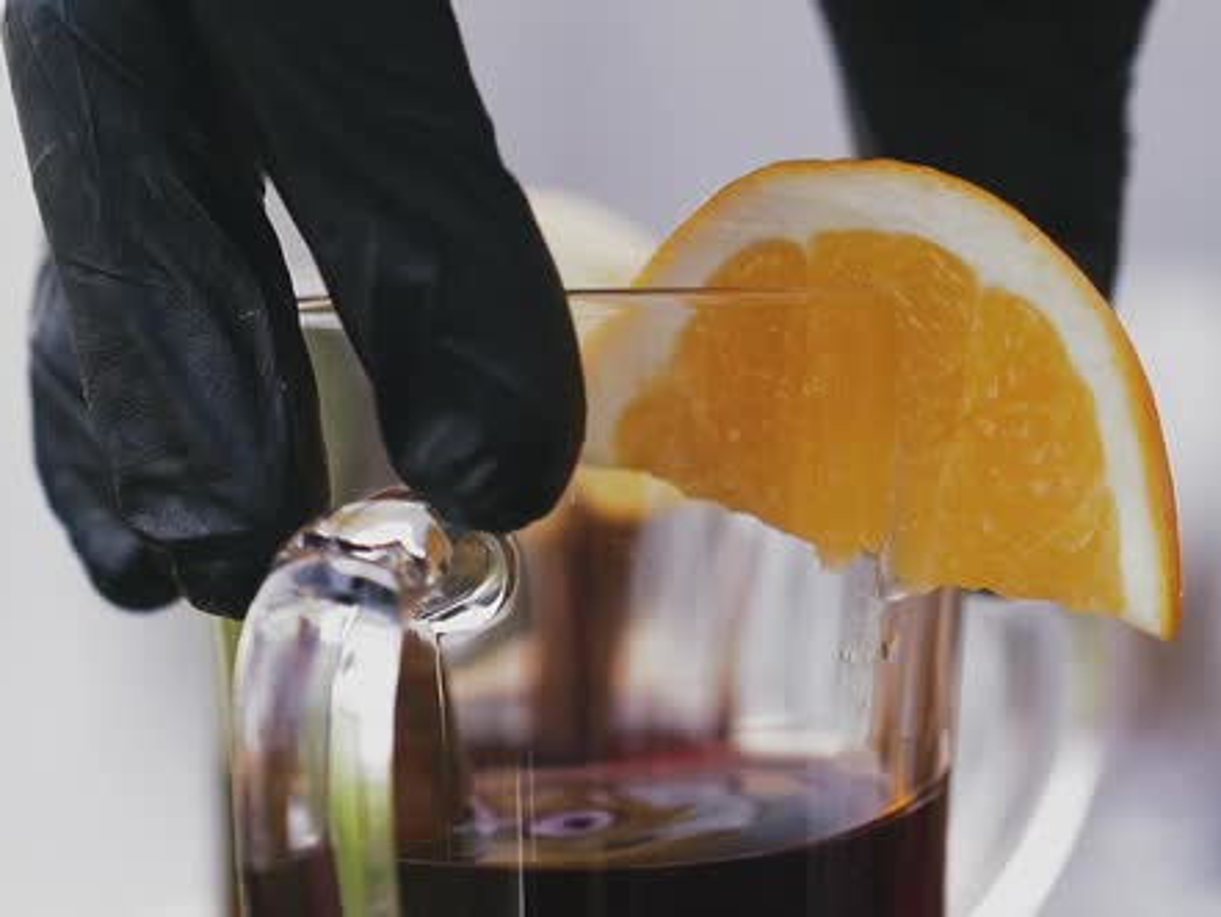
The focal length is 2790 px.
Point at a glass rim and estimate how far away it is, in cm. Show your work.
Location: (631, 294)
Opposite edges: (299, 299), (830, 294)
Size in the image = sqrt((830 - 299)**2 + (299 - 294)**2) = 531 px
Real size ~ 5.7 cm
Distance = focal length * real size / size in the image = 2790 * 5.7 / 531 = 29.9 cm
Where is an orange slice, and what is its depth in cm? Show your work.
Location: (899, 388)
Opposite edges: (639, 277), (1169, 509)
Size in the image = sqrt((1169 - 639)**2 + (509 - 277)**2) = 579 px
Real size ~ 6.1 cm
Distance = focal length * real size / size in the image = 2790 * 6.1 / 579 = 29.4 cm
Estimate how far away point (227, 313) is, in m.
0.294
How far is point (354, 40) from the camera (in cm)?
28.3
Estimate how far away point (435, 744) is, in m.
0.289
